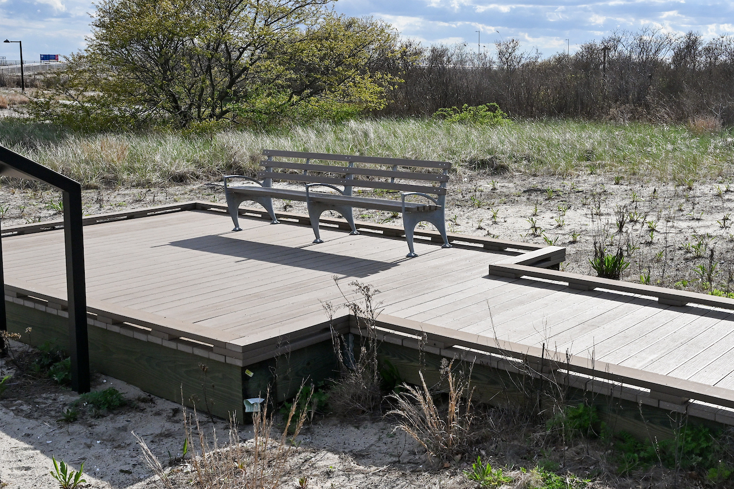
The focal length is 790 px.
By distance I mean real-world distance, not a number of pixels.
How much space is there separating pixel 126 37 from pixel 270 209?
11026mm

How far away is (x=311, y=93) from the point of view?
20.5m

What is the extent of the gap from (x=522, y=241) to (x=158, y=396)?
3802 mm

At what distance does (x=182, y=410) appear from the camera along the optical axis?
15.2 feet

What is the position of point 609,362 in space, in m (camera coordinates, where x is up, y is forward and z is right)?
(-0.62, 4.04, 1.26)

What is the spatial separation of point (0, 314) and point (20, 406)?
979 mm

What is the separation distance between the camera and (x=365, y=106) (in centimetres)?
2107

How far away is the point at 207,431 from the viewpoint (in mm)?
4589

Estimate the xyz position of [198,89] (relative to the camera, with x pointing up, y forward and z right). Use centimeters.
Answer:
(372, 1923, -395)

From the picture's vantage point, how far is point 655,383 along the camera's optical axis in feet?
11.8

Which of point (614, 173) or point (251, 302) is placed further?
point (614, 173)

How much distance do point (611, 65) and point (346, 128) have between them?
44.7 feet

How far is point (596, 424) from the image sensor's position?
12.7 feet

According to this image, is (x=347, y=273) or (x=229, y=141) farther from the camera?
(x=229, y=141)

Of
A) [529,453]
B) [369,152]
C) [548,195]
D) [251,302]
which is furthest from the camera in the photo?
[369,152]

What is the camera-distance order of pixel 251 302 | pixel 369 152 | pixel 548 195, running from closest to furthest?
1. pixel 251 302
2. pixel 548 195
3. pixel 369 152

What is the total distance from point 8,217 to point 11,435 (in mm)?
7038

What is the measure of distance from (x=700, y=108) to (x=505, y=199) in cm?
1464

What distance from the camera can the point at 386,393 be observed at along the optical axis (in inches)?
187

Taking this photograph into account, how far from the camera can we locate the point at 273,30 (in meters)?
19.0

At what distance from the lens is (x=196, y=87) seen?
63.1 ft

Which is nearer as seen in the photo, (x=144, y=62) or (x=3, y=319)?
(x=3, y=319)

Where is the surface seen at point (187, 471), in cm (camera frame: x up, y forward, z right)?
(-109, 409, -85)
